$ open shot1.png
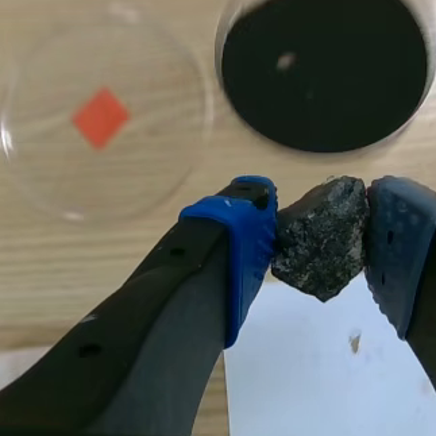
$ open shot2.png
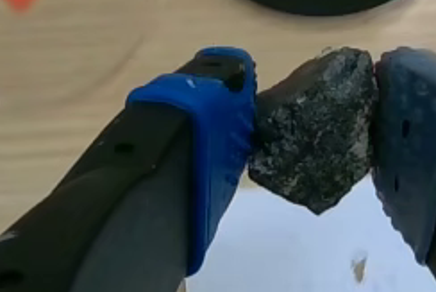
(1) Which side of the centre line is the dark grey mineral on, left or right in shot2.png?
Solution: Right
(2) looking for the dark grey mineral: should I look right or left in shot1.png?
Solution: Right
